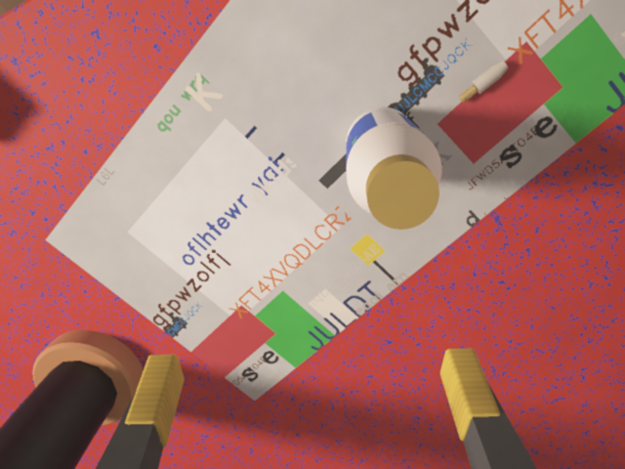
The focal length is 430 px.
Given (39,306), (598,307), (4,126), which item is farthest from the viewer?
(39,306)

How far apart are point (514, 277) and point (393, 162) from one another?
19.6 centimetres

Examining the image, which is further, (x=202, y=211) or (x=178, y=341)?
(x=178, y=341)

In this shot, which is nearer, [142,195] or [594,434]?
[142,195]

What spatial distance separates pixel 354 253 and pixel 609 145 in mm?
183

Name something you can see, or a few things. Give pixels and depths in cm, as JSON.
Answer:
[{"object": "plug", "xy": [484, 80], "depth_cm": 26.2}, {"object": "bottle", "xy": [393, 168], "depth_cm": 17.6}]

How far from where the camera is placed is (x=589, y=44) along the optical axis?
25.8cm

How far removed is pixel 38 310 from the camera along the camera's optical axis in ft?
1.19

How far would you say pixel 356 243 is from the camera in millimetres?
319

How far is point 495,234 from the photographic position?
0.31 m

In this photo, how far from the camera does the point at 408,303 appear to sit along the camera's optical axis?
0.34 metres

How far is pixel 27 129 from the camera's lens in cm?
30.3

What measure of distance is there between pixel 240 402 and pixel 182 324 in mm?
92

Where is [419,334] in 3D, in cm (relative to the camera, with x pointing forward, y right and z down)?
(34.6, 8.6, 8.1)

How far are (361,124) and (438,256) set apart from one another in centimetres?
12.6

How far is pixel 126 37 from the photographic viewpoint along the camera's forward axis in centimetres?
27.5

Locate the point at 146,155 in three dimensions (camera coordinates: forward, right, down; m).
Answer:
(0.304, -0.117, -0.056)

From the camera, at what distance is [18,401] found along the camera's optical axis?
0.41m
